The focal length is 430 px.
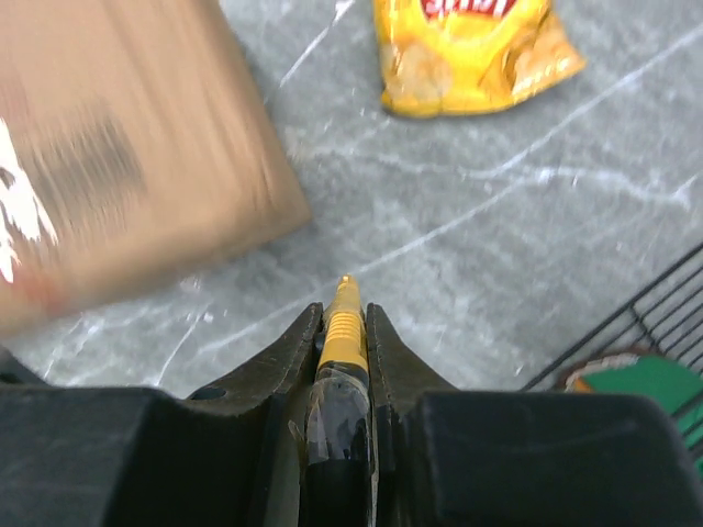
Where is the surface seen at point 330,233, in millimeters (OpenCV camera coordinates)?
(-26, -25, 385)

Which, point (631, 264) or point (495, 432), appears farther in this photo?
point (631, 264)

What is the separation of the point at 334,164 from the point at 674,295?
0.35 meters

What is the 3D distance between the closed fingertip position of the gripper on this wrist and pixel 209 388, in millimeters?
75

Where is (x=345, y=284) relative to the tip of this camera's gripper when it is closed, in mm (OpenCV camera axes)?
(0, -9, 21)

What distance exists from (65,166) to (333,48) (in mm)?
257

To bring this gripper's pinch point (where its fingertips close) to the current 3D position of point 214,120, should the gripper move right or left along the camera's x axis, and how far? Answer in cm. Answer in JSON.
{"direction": "left", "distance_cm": 5.9}

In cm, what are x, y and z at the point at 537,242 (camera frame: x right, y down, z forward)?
(16.6, -1.8, 40.1)

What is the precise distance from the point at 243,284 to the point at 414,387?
323 mm

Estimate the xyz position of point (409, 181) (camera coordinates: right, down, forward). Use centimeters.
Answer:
(4.4, -7.1, 38.7)

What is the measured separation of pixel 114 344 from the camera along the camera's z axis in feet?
1.24

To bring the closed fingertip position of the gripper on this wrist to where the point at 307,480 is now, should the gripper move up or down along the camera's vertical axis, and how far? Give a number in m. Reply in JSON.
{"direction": "down", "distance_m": 0.022}

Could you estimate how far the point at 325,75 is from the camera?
37.4 cm

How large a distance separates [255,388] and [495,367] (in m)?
0.37

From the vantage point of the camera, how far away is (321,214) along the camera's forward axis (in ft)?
1.26

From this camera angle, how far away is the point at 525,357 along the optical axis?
1.340 feet

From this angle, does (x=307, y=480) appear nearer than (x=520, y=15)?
Yes

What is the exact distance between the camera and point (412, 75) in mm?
348

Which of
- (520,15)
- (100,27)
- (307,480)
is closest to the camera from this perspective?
(307,480)

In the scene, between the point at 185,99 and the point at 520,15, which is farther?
the point at 520,15

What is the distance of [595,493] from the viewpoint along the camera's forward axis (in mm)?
29

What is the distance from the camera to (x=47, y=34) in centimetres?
18.1

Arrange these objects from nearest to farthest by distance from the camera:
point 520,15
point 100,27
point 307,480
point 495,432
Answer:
point 495,432, point 307,480, point 100,27, point 520,15

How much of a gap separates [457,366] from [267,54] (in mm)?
326

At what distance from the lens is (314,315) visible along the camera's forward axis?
0.428ft

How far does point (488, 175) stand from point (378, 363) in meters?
0.34

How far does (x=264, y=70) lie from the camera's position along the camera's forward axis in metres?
0.37
